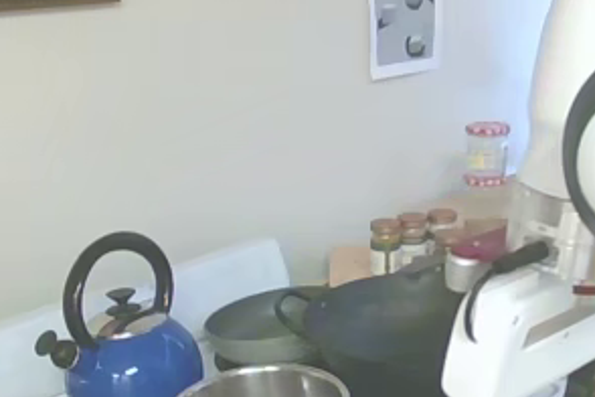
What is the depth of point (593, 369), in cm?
56.5
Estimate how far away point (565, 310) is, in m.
0.495
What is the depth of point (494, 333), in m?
0.453
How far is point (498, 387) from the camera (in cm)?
47.0
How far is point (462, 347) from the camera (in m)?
0.470
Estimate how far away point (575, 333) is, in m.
0.509
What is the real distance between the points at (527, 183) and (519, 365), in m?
0.111
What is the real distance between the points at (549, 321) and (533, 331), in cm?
1.6
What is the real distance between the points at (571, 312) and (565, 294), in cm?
2.5
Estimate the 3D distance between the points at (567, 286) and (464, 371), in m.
0.082
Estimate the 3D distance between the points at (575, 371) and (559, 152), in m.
0.190
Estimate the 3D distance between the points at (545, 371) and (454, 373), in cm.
6.6
